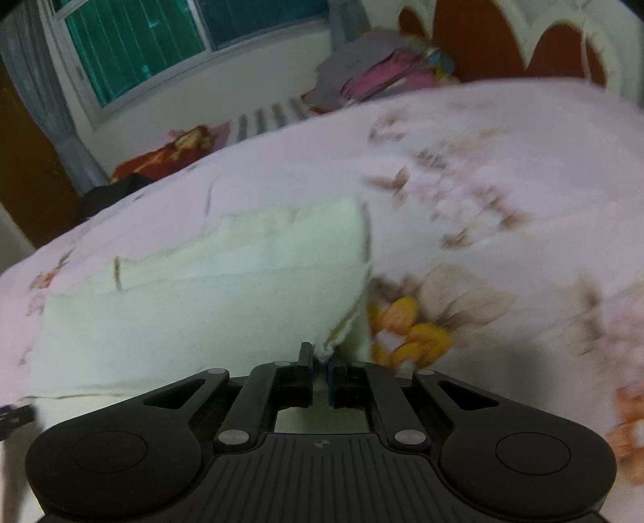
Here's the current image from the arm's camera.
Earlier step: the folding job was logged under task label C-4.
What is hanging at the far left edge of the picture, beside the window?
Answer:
A curtain
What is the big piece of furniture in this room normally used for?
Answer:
Sleeping or resting
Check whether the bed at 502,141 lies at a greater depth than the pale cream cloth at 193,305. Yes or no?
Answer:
Yes
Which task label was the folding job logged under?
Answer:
The folding job was logged under task label C-4.
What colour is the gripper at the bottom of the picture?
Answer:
Black
